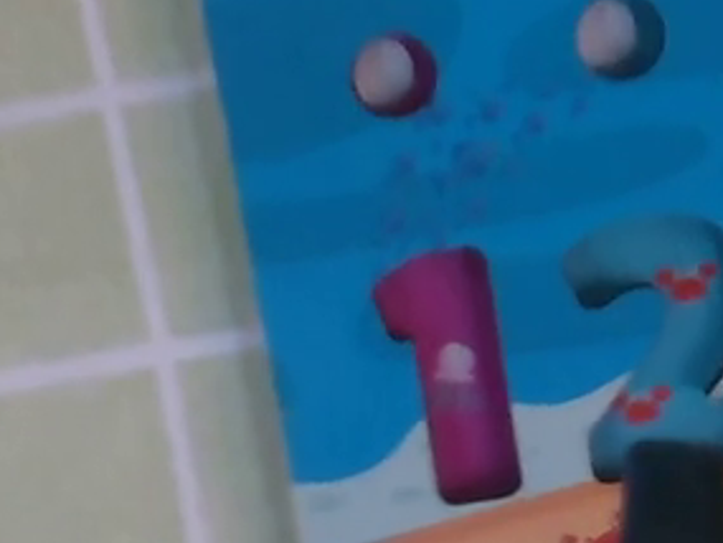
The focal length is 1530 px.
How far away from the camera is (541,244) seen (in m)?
0.215

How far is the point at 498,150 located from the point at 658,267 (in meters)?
0.028

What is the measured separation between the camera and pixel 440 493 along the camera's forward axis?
0.221 m

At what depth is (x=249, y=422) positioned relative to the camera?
22.7cm

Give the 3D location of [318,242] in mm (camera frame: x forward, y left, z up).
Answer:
(218, 6, 4)

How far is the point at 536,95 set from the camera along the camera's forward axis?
21.2 cm

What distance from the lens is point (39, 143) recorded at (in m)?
0.226

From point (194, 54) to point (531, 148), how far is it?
50 millimetres

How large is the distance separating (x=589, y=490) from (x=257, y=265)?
57 millimetres

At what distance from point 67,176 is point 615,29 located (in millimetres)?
81

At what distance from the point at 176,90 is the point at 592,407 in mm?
75

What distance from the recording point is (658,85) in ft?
0.689

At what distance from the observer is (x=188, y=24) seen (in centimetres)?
22.2

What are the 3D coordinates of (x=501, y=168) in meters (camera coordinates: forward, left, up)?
(0.214, -0.019, 0.014)

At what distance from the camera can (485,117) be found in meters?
0.213

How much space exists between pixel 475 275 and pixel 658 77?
3.8 cm

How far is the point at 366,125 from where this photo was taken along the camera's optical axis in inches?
8.47

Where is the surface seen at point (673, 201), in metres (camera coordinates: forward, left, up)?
(0.212, -0.044, 0.010)
